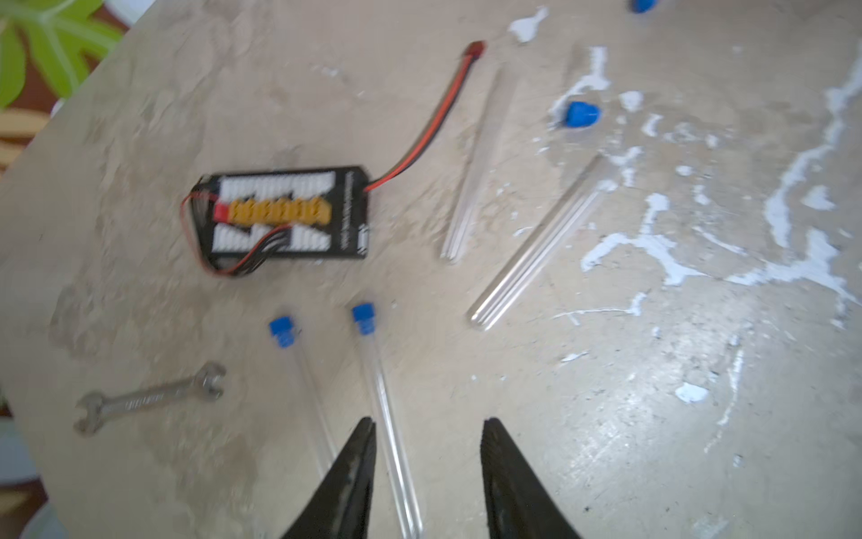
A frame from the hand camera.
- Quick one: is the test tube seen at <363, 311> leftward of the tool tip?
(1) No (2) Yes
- (2)
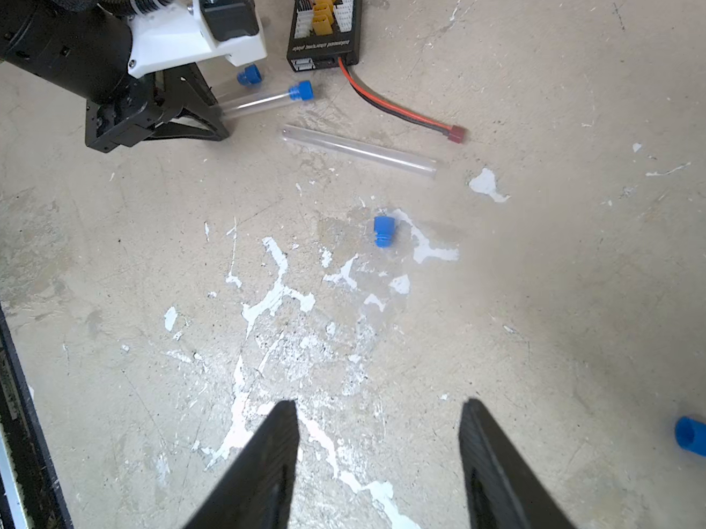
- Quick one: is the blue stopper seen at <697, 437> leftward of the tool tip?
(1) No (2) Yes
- (1)
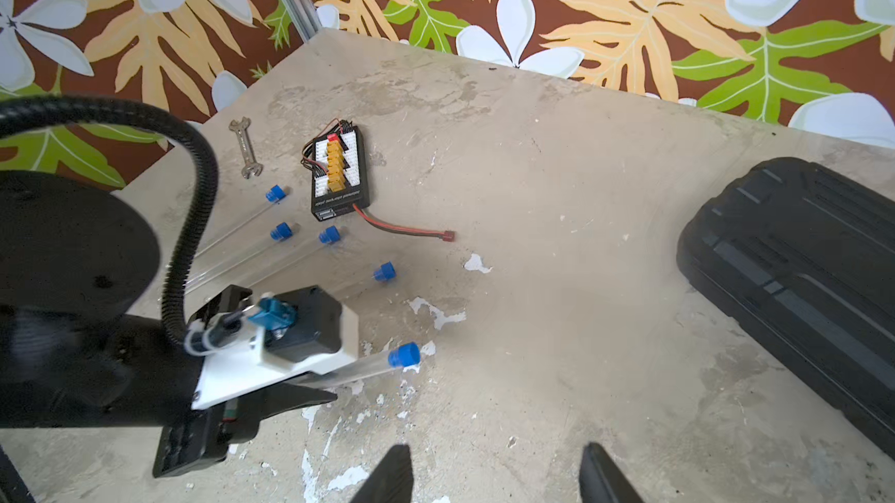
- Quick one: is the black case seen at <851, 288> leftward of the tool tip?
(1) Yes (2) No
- (2)
